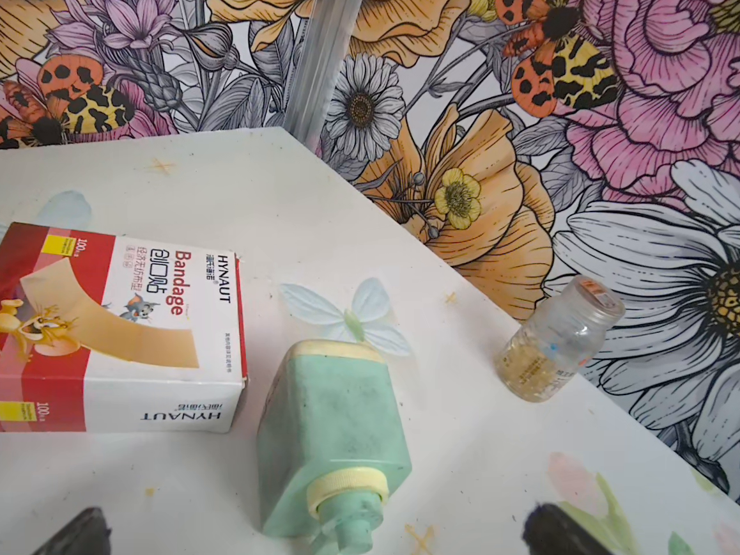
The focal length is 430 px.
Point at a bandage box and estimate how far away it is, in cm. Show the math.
Pixel: (97, 341)
Edges: (91, 233), (92, 432)
Span in the image = sqrt((92 - 91)**2 + (432 - 233)**2) = 199 px
Physical span ~ 11.0 cm
Distance from the camera = focal length * physical span / span in the image = 430 * 11.0 / 199 = 23.8 cm
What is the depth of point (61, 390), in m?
0.20
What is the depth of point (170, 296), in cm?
25.1
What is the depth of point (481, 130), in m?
0.46
